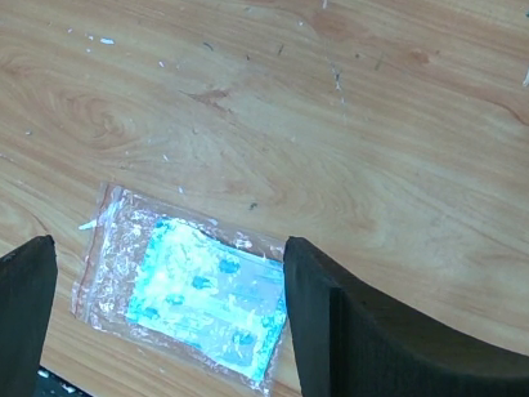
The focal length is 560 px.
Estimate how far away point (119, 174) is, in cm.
33.7
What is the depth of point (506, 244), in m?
0.273
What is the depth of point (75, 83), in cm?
34.2
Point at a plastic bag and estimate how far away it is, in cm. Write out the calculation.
Position in the image: (182, 289)
Edge pixels: (164, 350), (209, 218)
Span in the image = √((209 - 164)² + (350 - 218)²) = 139 px
True span ≈ 8.4 cm
Distance = focal length × true span / span in the image = 560 × 8.4 / 139 = 33.8 cm
